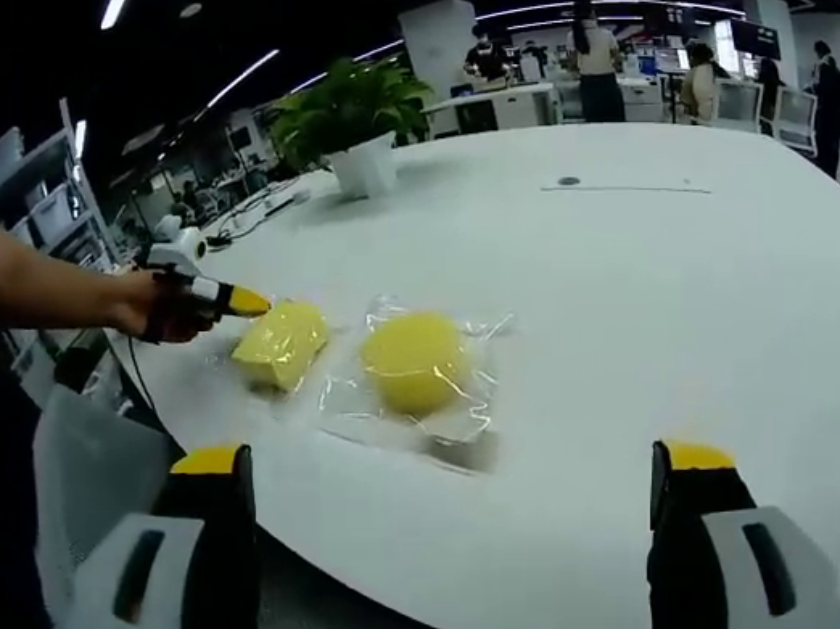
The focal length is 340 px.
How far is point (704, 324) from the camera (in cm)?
23.3
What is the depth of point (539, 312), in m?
0.303
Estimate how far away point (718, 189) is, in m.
0.425
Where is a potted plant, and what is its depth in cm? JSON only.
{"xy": [350, 121], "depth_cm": 61.9}
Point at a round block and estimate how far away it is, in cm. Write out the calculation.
Pixel: (415, 361)
Endpoints: (370, 383), (463, 343)
Span in pixels = √((463 − 370)² + (383 − 343)²) = 101 px
True span ≈ 7.7 cm
Distance = focal length × true span ÷ span in pixels = 340 × 7.7 ÷ 101 = 25.9 cm
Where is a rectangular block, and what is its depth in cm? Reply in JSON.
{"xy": [282, 343], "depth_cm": 29.8}
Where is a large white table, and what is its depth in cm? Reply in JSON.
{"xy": [707, 322], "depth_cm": 23.3}
